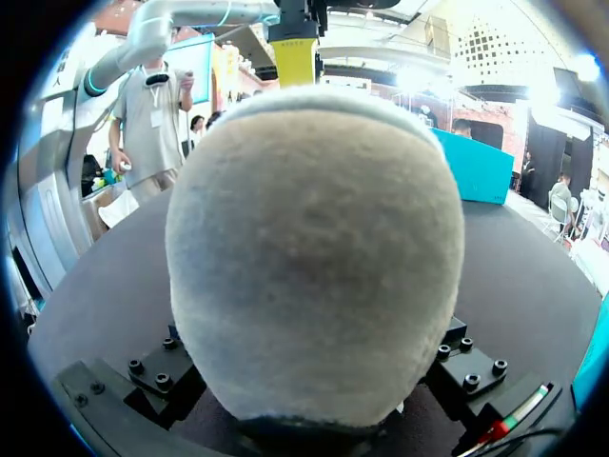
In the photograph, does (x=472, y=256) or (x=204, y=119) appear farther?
(x=204, y=119)

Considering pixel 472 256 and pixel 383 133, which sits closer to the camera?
pixel 383 133

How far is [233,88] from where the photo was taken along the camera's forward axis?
352.9 centimetres

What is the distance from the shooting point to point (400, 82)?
13.571 feet

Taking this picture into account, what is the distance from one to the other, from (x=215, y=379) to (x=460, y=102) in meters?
6.929

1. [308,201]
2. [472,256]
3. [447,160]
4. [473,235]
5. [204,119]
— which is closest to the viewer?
[308,201]

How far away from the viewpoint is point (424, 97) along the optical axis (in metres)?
4.133

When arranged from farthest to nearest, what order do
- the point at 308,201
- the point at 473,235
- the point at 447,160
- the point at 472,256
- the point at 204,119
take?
the point at 204,119 > the point at 447,160 > the point at 473,235 > the point at 472,256 > the point at 308,201

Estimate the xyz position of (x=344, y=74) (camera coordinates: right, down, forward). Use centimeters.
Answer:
(78.7, -471.3, 450.6)

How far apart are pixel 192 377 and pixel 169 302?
0.376ft

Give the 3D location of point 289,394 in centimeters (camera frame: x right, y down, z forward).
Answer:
(-0.7, 4.0, 3.8)

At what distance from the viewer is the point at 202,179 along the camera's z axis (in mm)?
39

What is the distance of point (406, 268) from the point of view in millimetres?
39

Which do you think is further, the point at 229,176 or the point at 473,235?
the point at 473,235

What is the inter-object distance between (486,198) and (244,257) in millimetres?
539

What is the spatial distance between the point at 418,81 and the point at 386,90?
1042 mm

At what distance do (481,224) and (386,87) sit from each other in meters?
6.065

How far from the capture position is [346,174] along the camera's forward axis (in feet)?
0.120

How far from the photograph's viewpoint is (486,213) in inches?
11.93

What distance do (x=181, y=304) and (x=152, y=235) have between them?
0.275 meters

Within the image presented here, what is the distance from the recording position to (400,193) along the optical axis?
1.47 inches

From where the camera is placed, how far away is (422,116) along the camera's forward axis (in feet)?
12.142

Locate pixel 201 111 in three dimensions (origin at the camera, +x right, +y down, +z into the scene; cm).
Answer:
(-231.4, -241.9, 291.5)
